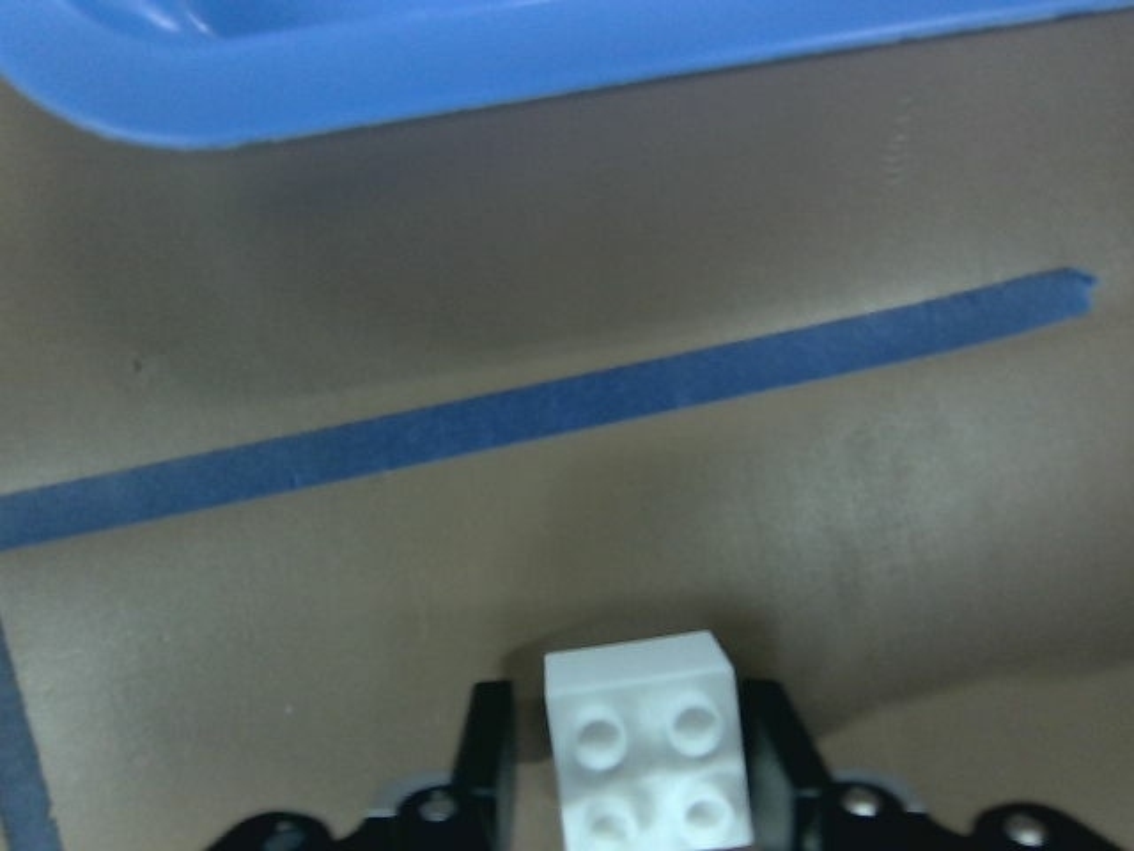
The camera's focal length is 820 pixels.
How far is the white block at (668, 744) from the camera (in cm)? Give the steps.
True size ≈ 3.2 cm
Endpoints: (554, 758), (739, 737)
Size in the image = √((739 - 554)² + (758 - 737)²) = 186 px
Distance from the camera = focal length × true size / size in the image = 820 × 3.2 / 186 = 14.1 cm
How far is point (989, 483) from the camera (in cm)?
16.1
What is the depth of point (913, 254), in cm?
15.8
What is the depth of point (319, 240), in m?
0.15
